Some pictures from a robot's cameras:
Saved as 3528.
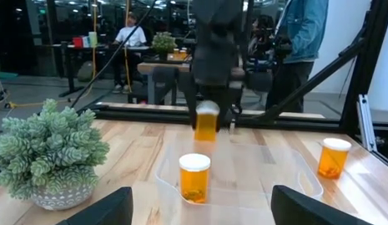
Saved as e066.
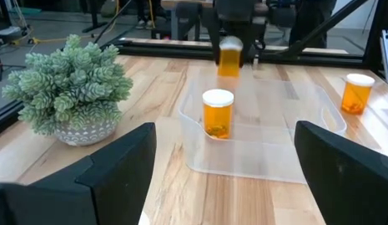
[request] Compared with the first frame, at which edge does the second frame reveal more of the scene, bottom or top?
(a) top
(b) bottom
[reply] b
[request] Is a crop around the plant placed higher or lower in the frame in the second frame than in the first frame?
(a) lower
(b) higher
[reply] b
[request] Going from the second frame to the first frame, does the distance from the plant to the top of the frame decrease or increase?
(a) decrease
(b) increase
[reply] b
